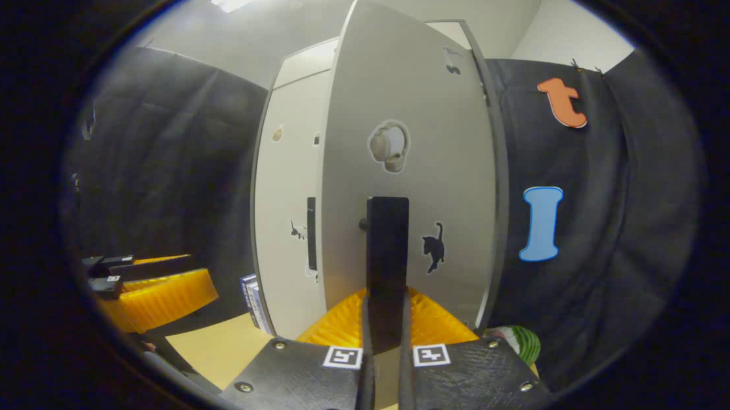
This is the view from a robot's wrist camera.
The range from the camera to pixel (x=358, y=282) is 15.0 cm.
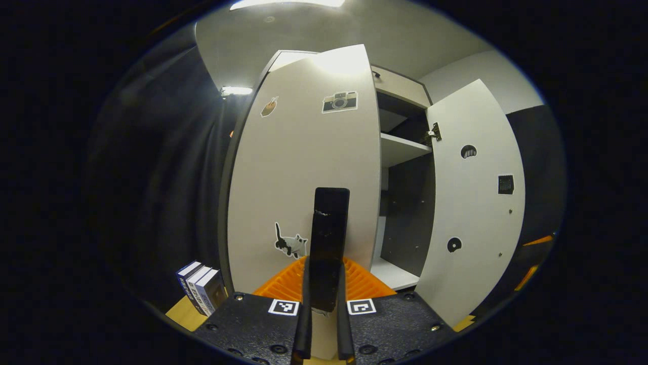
The range from the camera to pixel (x=372, y=114) is 17.6 cm.
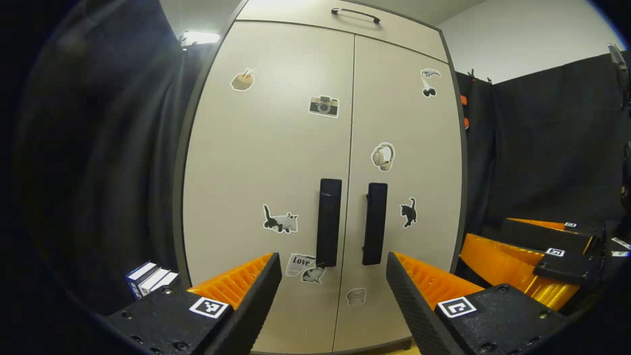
The range from the camera to pixel (x=176, y=133) is 79.1 cm.
